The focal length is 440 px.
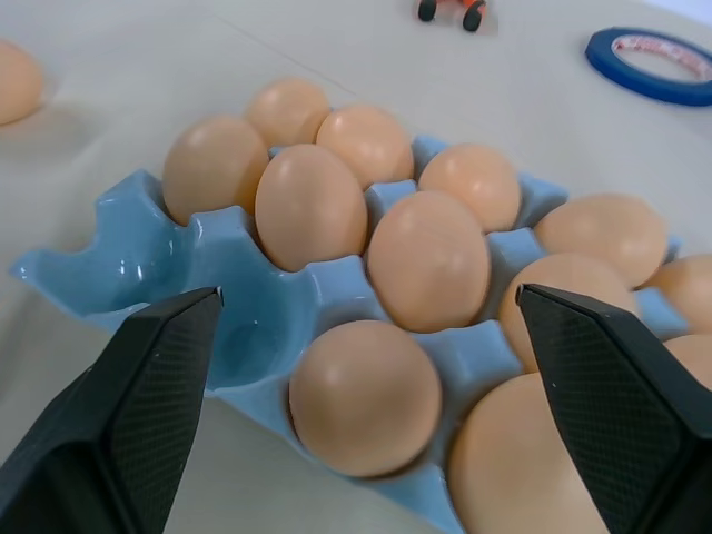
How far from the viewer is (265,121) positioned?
0.185 meters

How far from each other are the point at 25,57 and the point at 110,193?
0.419 feet

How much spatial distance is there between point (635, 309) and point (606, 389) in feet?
0.272

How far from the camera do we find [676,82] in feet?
1.092

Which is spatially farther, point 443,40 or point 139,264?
point 443,40

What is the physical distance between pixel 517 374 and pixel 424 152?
0.105 metres

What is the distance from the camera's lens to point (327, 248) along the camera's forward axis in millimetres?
150

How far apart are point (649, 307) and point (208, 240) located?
15.1 centimetres

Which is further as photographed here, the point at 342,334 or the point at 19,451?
the point at 342,334

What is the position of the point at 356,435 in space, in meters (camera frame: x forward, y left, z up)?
(0.110, -0.002, -0.043)

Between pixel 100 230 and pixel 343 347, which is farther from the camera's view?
pixel 100 230

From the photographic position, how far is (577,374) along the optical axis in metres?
0.078

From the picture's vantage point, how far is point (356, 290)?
0.450 feet

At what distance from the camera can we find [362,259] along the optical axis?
155 mm

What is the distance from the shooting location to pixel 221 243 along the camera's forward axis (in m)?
0.150

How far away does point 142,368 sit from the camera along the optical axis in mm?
63

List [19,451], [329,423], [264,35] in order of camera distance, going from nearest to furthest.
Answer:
[19,451] < [329,423] < [264,35]

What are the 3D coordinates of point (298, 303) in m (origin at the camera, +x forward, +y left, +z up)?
(0.143, 0.017, -0.013)

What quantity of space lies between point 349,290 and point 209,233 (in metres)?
0.053

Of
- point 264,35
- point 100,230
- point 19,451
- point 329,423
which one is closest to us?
point 19,451

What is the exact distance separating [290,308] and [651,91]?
0.339 m

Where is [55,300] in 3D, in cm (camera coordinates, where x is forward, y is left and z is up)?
(13.7, 9.3, -1.2)

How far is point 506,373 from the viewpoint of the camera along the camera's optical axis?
0.124 metres
